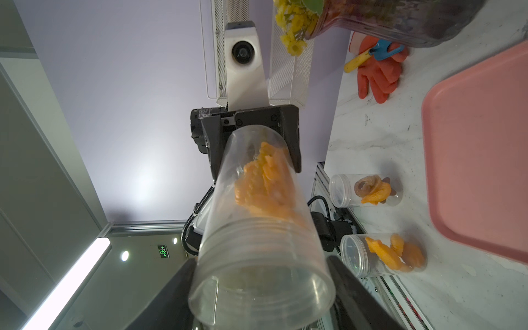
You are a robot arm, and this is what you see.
The axial distance from the jaws to the jar near (417, 23) is 25.1 cm.
In the gripper's camera frame, the direction toward the jar near (417, 23) is up.
To be in line with the jar near (417, 23), the fingertips should slide 21.7 cm to the right.
